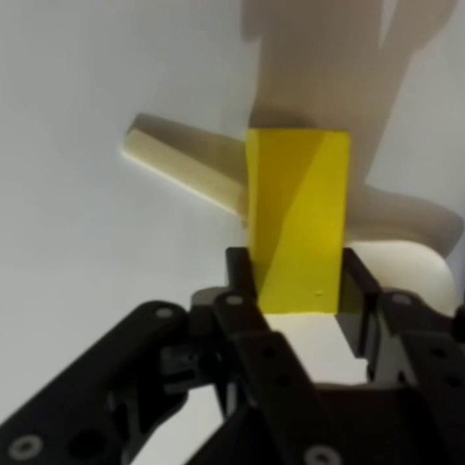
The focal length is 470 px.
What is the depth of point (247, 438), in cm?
8.3
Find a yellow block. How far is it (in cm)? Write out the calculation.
Position in the image: (297, 157)
Endpoints: (297, 129), (297, 312)
Apparent size = 312 - 129 = 183 px
Real size ~ 6.1 cm
Distance from the camera = focal length * real size / apparent size = 470 * 6.1 / 183 = 15.7 cm
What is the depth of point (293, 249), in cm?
15.9
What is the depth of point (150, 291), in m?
0.181
